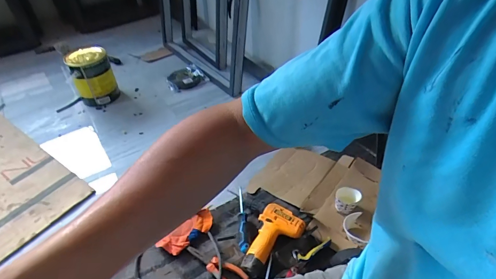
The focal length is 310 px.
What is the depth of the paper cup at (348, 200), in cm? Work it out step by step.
Edges: (347, 186), (347, 214)
Actual size across the view ≈ 8.0 cm
Size in pixels = 214 - 186 = 28 px
Distance from the camera = focal length × actual size / size in pixels = 310 × 8.0 / 28 = 88.6 cm
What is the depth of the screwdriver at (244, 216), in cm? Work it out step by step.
Edges: (241, 188), (242, 252)
Actual size across the view ≈ 18.1 cm
Size in pixels = √((242 - 241)² + (252 - 188)²) = 64 px
Distance from the camera = focal length × actual size / size in pixels = 310 × 18.1 / 64 = 87.7 cm
